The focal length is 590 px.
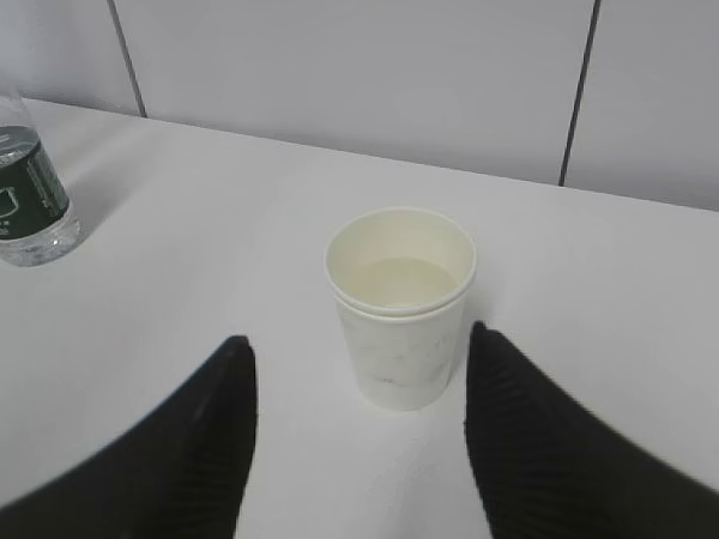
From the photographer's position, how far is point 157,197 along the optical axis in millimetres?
477

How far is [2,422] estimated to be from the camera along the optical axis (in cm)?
32.4

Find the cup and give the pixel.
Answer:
[402,306]

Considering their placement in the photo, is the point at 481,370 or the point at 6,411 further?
the point at 6,411

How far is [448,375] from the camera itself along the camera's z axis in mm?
311

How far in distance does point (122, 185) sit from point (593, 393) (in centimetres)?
39.3

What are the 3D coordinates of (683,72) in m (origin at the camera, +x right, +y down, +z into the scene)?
(0.210, -0.128, 0.377)

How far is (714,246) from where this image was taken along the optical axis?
1.265ft

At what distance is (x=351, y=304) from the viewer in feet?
0.838

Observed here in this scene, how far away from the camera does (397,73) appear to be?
1.490 feet

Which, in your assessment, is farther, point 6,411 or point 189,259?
point 189,259

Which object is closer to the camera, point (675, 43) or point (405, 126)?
point (675, 43)

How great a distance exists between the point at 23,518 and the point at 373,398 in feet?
0.829

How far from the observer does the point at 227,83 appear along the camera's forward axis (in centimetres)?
52.7

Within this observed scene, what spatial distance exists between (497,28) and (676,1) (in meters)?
0.109

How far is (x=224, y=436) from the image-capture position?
96 mm

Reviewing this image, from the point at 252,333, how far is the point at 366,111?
8.92 inches

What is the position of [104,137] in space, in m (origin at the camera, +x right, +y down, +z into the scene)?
(-0.241, -0.126, 0.558)
